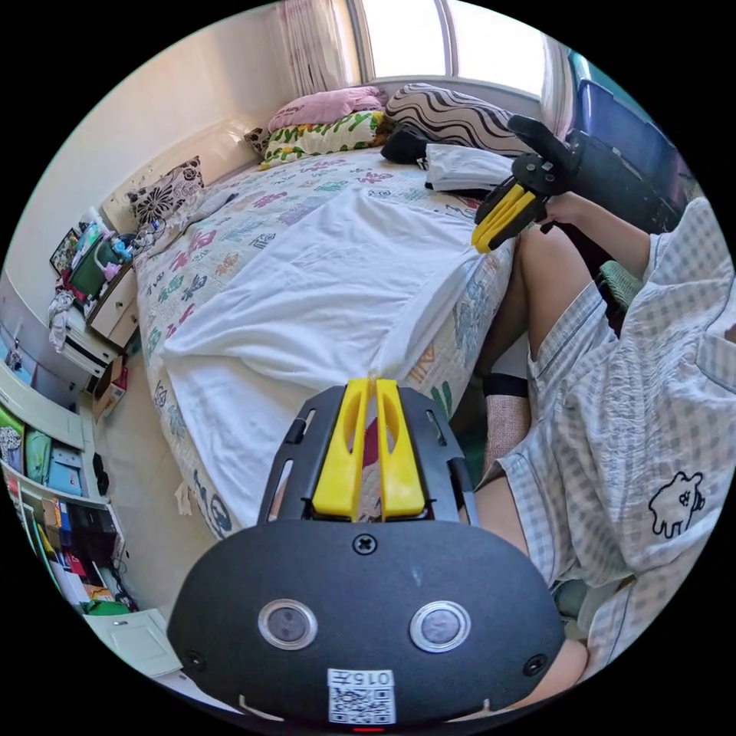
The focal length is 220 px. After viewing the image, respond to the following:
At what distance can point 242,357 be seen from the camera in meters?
0.28

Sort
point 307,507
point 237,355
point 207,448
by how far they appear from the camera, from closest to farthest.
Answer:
point 307,507, point 207,448, point 237,355

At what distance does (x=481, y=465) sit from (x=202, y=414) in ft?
1.80

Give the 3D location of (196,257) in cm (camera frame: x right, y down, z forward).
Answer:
(-55.3, -37.2, 48.5)

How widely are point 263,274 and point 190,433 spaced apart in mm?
324

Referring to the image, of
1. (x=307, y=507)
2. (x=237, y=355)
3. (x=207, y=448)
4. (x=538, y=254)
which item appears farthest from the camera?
(x=538, y=254)

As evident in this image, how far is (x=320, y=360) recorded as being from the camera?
268 mm

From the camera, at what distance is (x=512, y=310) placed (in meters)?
0.50

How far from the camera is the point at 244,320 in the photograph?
33.5cm

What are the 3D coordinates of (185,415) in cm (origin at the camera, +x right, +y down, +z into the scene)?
(-27.9, 5.9, 24.8)

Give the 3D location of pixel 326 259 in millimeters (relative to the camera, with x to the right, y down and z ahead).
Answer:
(-84, -220, 371)

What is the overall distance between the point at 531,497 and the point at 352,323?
395 mm

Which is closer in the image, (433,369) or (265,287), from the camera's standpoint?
(433,369)

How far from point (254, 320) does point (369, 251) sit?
0.24 metres

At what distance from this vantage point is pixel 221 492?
192 millimetres

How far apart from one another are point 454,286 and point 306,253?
296mm

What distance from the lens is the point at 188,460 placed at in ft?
0.75

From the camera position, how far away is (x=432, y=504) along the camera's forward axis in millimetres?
60

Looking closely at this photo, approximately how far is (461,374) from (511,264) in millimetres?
340

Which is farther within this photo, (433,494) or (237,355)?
(237,355)

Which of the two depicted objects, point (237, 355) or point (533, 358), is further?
point (533, 358)

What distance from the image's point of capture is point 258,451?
0.698 feet

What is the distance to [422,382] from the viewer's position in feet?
0.91
